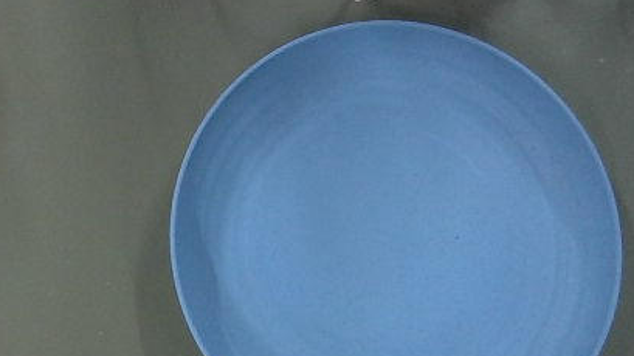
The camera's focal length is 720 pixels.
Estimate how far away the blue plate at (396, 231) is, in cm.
36.7
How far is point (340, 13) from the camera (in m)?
0.398
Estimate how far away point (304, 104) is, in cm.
38.3
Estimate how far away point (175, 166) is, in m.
0.380
